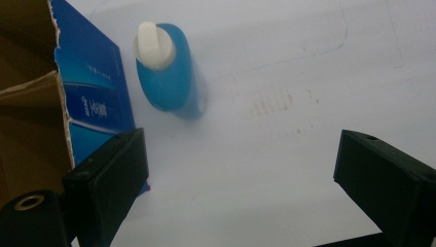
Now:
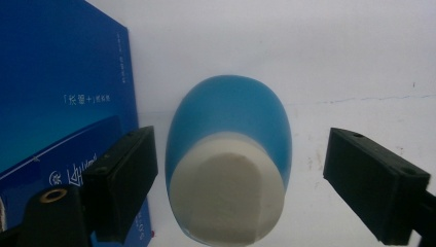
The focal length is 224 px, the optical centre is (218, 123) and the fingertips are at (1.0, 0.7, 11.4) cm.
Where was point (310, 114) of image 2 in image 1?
[243, 77]
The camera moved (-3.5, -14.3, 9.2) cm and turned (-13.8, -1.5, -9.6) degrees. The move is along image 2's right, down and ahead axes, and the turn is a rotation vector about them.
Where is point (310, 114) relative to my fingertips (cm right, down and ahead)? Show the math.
Match in image 1: (243, 77)
Lens distortion: small
With the camera's turn undone = (243, 77) rotated by (13.8, 1.5, 9.6) degrees = (264, 23)
Parallax in y = 23 - 114 = -91 px
Pixels from centre = 23 - 123 = -100 px
Depth = (focal length * move down - pixels from centre * move ahead) / parallax = (224 * (-14.3) - (-100) * 9.2) / (-91) = (-3203.2 - (-920)) / (-91) = -2283.2 / (-91) = 25.1 cm
Right of the camera = (x - centre x) * depth / focal length = (310 - 218) * 25.1 / 224 = 10.3 cm
Down from the camera = (y - centre y) * depth / focal length = (114 - 123) * 25.1 / 224 = -1.0 cm
From the fingertips = (right, down, depth) - fingertips = (10.3, -1.0, 25.1) - (1.0, 0.7, 11.4) = (9.3, -1.7, 13.7) cm
Would closing now pinch that exact spot? no
